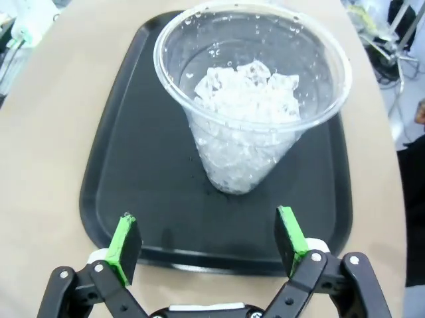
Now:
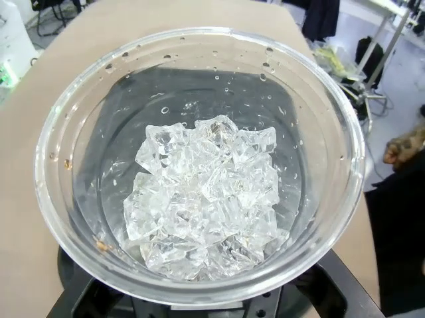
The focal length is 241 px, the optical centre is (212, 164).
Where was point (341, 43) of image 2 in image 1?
[372, 2]
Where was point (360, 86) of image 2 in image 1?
[392, 46]
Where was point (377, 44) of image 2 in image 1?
[409, 6]
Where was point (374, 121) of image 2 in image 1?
[406, 83]
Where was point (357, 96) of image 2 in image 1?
[389, 56]
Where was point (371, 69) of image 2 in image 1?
[403, 30]
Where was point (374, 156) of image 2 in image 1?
[405, 119]
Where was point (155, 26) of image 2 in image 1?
out of view
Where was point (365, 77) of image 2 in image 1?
[397, 38]
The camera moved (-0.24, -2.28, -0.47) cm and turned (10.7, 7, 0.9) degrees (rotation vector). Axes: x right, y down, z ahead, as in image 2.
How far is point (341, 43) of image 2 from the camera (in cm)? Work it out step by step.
In image 1: (372, 2)
Lens distortion: too large to triangulate
Estimated depth ≈ 230.1 cm
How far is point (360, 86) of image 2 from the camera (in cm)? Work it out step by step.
In image 1: (392, 46)
Lens distortion: too large to triangulate
Estimated depth ≈ 177.9 cm
